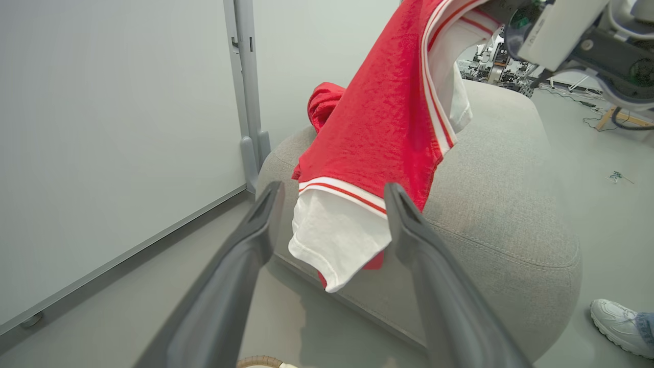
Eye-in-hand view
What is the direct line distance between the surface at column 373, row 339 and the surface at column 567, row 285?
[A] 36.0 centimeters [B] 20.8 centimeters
A

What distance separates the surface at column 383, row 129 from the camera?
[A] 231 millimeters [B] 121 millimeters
A

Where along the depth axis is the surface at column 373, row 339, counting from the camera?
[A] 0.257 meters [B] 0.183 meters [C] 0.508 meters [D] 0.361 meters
C

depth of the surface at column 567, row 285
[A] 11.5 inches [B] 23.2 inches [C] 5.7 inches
A

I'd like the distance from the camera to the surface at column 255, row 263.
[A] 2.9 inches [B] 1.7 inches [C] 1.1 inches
A

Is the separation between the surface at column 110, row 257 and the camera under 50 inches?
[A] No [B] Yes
B

